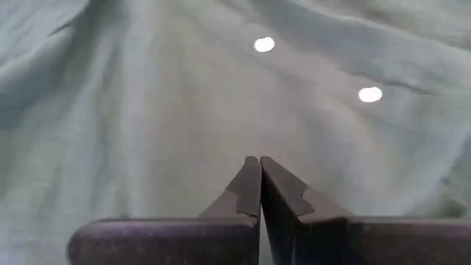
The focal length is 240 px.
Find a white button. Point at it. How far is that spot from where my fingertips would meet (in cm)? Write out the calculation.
Where the fingertips would meet: pixel (257, 173), depth ≈ 10.9 cm
White button: pixel (263, 44), depth ≈ 21.8 cm
Forward = object depth - fingertip depth = 21.8 - 10.9 = 10.9 cm
Right of the fingertips ≈ 1.6 cm
Down from the fingertips ≈ -10.0 cm
Total distance = √(forward² + right² + down²) = √(10.9² + 1.6² + (-10.0)²) = 14.9 cm
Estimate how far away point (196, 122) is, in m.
0.198
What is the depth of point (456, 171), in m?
0.214
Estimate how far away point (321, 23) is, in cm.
23.0
